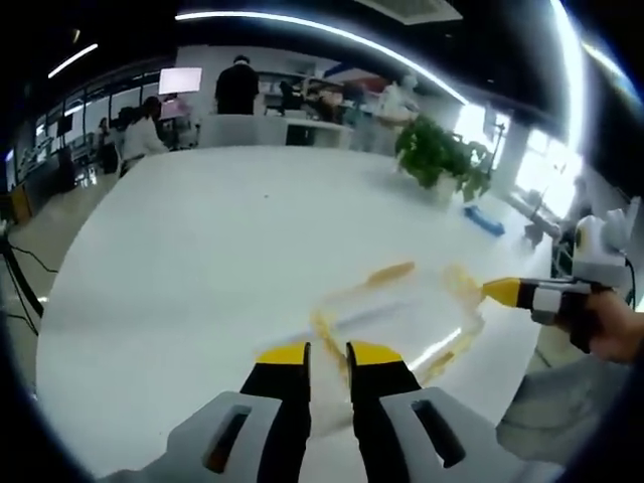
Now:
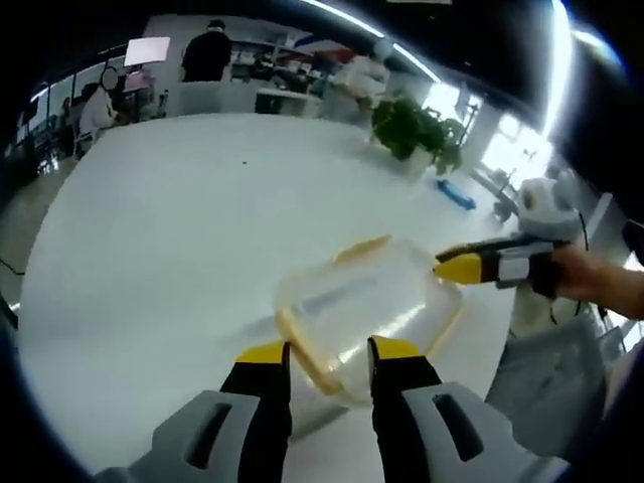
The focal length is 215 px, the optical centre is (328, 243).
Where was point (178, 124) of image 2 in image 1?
[209, 155]
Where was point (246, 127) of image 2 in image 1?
[277, 158]
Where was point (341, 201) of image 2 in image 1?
[363, 232]
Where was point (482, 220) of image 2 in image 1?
[512, 245]
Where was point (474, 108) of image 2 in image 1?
[501, 127]
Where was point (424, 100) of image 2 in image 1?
[455, 123]
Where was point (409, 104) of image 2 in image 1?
[429, 131]
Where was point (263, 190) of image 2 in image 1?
[287, 221]
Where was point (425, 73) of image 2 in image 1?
[453, 97]
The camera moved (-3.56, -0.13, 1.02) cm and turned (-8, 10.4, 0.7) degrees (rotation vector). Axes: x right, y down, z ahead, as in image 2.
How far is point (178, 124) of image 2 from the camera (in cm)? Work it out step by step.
Match in image 1: (209, 155)
Lens distortion: too large to triangulate
Estimated depth ≈ 58.0 cm
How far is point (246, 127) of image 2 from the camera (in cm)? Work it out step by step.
Match in image 1: (277, 158)
Lens distortion: too large to triangulate
Estimated depth ≈ 68.6 cm
